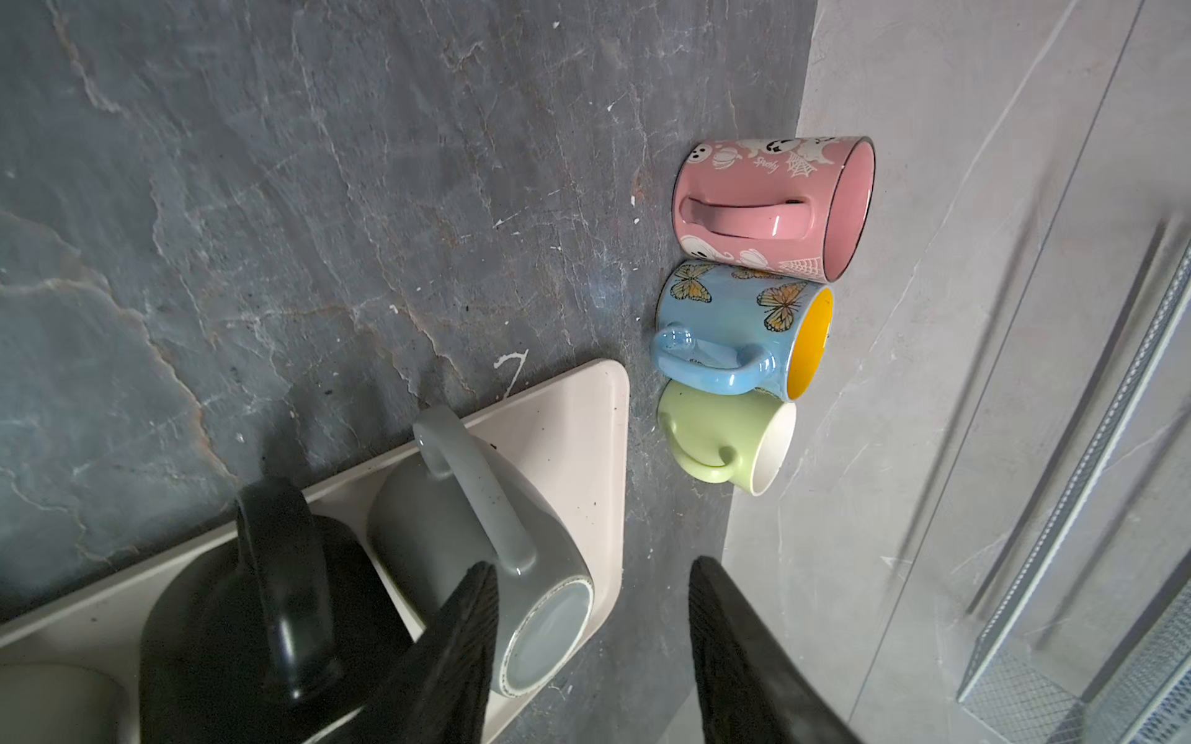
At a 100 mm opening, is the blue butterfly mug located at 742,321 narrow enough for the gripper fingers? no
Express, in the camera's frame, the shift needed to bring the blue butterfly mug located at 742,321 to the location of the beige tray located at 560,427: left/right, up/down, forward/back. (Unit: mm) 130 mm to the left, then 71 mm down, then 5 mm forward
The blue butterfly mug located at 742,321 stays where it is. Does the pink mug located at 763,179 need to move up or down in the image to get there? down
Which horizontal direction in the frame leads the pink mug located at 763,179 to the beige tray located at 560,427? left
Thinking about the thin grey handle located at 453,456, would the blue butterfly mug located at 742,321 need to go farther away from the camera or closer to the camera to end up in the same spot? closer
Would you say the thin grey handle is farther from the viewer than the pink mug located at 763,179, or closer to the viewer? closer
